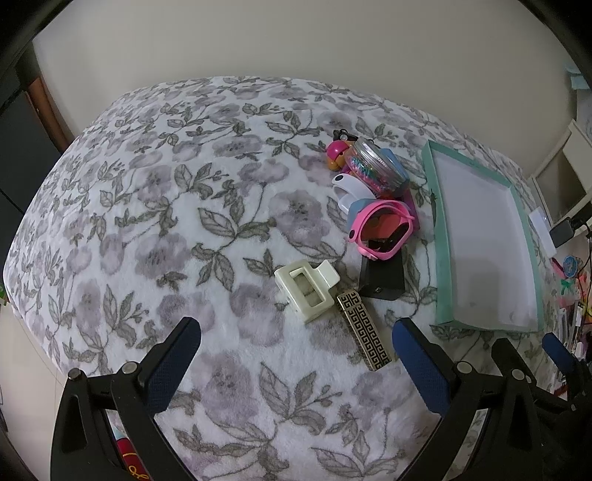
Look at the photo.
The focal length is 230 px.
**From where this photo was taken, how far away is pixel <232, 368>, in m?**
0.186m or so.

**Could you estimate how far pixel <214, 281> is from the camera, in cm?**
That's 22.1cm.

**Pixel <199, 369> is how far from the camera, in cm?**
18.3cm from the camera.

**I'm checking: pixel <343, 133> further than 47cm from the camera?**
no

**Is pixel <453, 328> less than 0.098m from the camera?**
no

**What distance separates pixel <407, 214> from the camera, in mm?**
Around 195mm.

